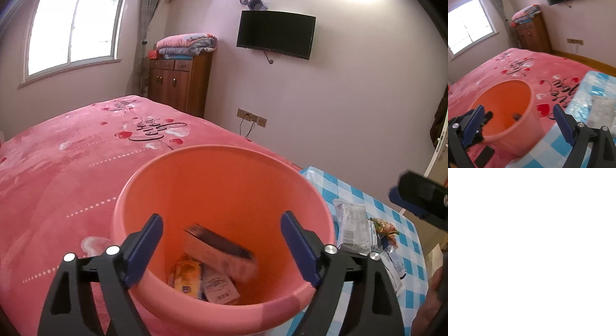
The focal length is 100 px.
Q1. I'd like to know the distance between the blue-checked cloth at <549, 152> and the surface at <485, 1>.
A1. 3.11 m

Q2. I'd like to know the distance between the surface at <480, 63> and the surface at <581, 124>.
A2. 2.73 m

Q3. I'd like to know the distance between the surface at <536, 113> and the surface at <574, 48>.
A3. 1.66 m

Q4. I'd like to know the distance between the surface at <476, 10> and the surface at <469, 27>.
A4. 0.57 m

